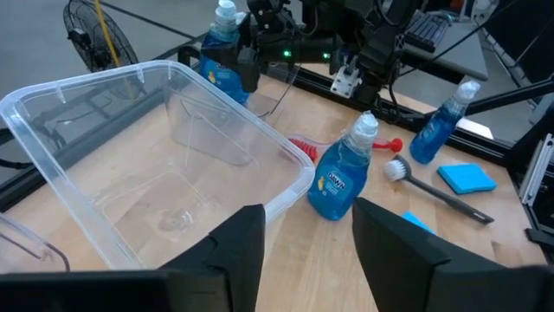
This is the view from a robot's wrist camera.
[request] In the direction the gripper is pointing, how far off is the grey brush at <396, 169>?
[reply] 14.5 in
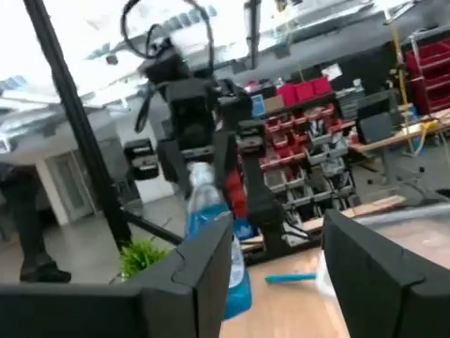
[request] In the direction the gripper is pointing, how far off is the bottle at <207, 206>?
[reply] 7.8 in
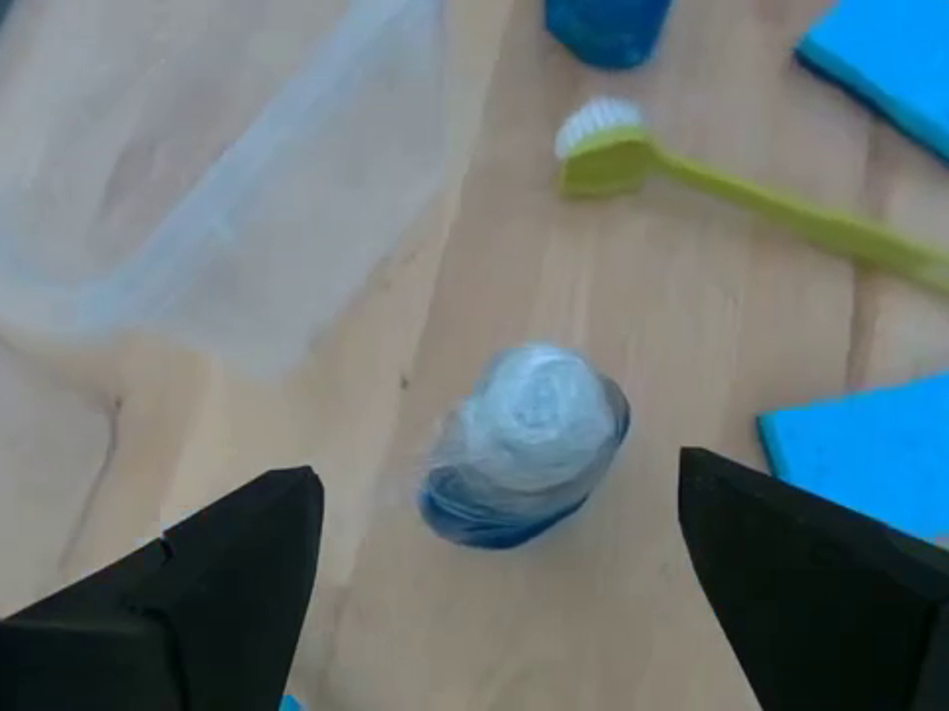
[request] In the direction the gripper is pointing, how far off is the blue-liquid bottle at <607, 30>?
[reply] 10.0 in
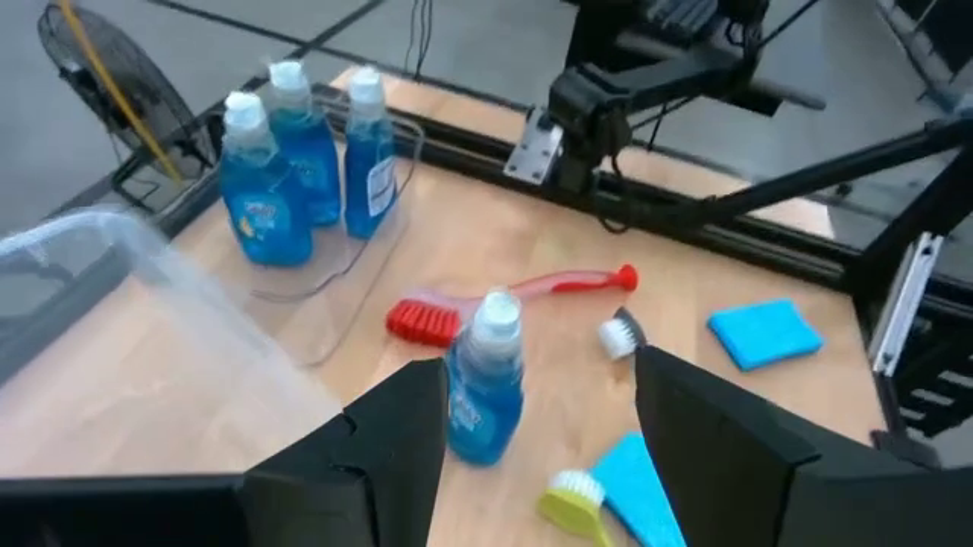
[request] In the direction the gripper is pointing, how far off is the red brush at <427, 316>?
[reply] 12.1 in
